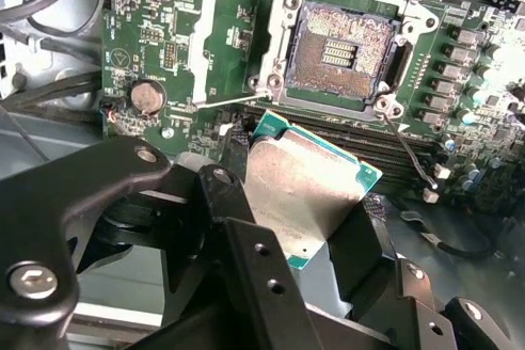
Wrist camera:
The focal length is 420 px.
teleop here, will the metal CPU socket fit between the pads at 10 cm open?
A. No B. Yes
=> B
